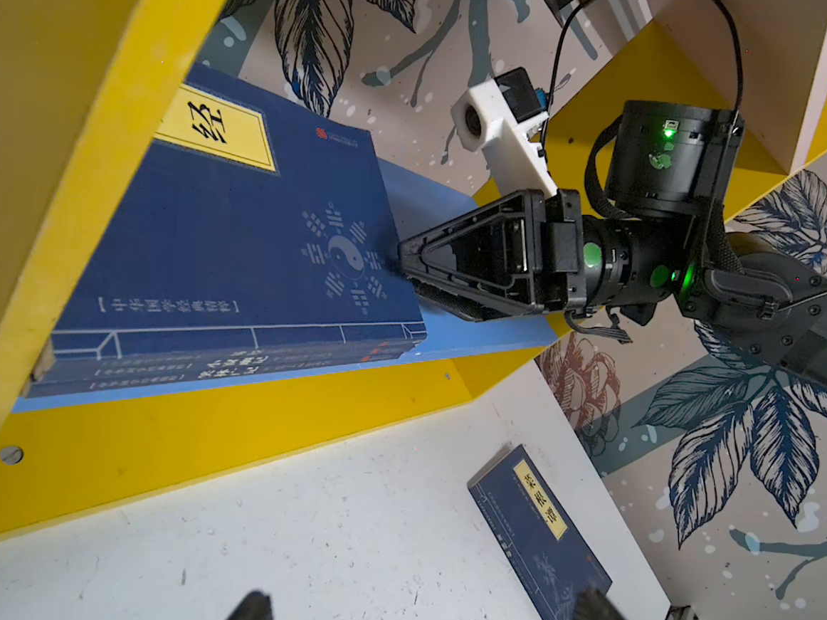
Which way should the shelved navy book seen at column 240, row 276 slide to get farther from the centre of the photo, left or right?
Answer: left
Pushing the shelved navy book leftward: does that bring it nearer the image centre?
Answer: no
